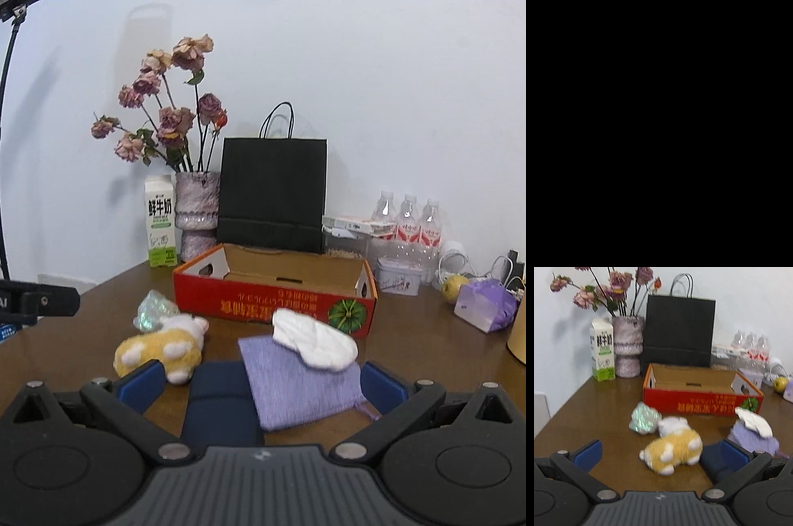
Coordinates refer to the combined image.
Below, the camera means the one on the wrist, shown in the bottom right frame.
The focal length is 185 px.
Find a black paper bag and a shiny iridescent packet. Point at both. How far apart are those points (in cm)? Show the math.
Black paper bag: pixel (678, 329), depth ≈ 64.8 cm
Shiny iridescent packet: pixel (644, 420), depth ≈ 37.3 cm
Difference across the image ≈ 30.8 cm
Depth difference = 64.8 − 37.3 = 27.5 cm
Straight-line distance = √(difference across the image² + depth difference²) = √(30.8² + 27.5²) = 41.3 cm
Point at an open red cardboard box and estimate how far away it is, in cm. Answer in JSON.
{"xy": [702, 401], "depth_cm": 46.0}
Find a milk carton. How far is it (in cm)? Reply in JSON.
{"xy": [602, 349], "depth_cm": 63.0}
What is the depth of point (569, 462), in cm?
8.1
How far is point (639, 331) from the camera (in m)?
0.658
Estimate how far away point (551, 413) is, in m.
0.938
